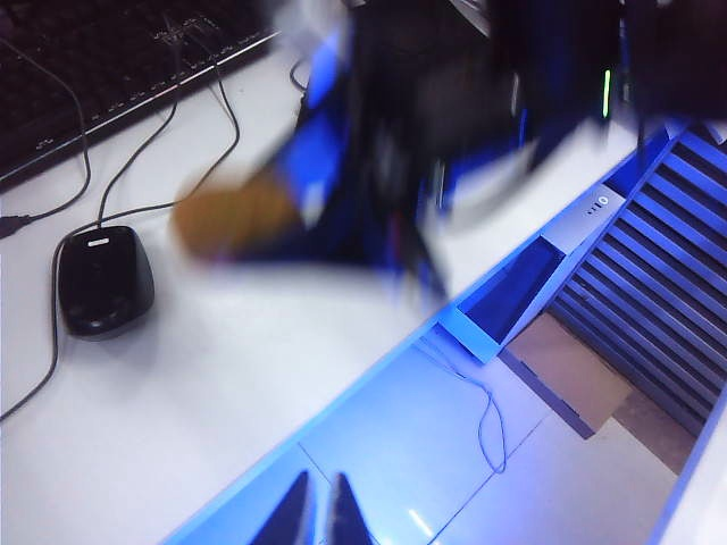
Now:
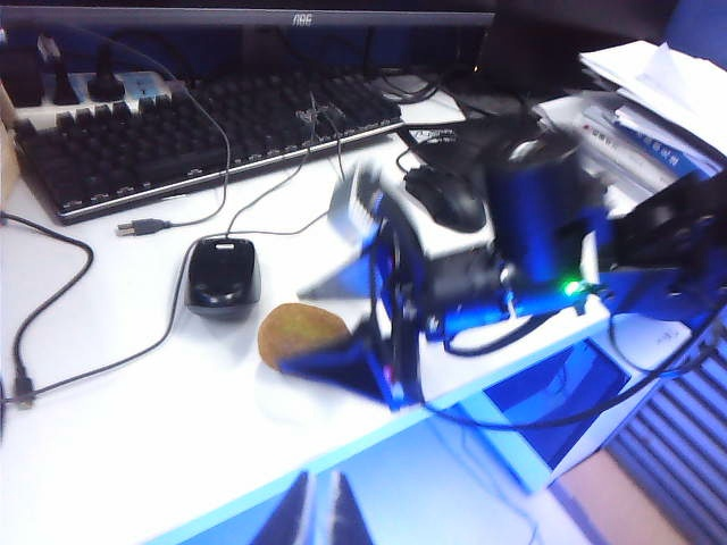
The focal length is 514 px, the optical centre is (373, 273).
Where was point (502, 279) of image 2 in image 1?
moved
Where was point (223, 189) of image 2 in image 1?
[84, 157]
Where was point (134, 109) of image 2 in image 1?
out of view
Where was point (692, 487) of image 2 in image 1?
[627, 333]
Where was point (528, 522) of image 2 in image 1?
[484, 390]
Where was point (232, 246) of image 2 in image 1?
[106, 241]
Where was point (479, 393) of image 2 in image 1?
hidden
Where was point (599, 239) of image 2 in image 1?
moved
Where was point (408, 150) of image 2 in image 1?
[301, 59]
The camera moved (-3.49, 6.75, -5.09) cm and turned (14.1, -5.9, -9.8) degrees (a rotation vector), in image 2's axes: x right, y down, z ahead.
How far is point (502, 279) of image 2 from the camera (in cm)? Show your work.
Same point in image 1: it moved, so can't triangulate
Depth ≈ 31.8 cm
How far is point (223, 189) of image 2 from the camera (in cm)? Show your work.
Same point in image 1: (84, 157)
Lens distortion: small
Corrected for the turn = (84, 157) rotated by (-14.1, 5.9, 9.8) degrees = (170, 248)
Disparity in y = 248 - 189 = 59 px
Pixels from centre = 248 - 273 = -25 px
Depth = (focal length * move down - pixels from centre * move ahead) / disparity = (514 * 6.75 - (-25) * (-5.09)) / 59 = (3469.5 - 127.25) / 59 = 3342.25 / 59 = 56.6 cm
